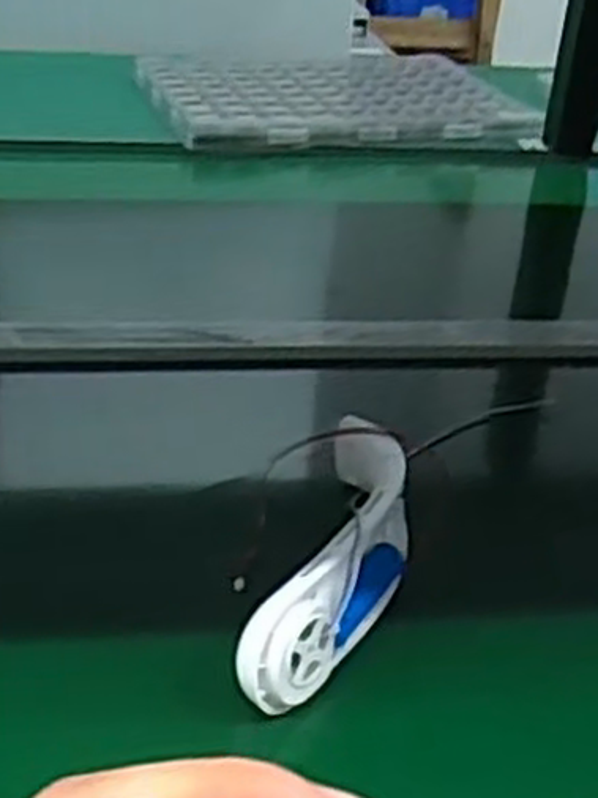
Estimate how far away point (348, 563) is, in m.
0.516
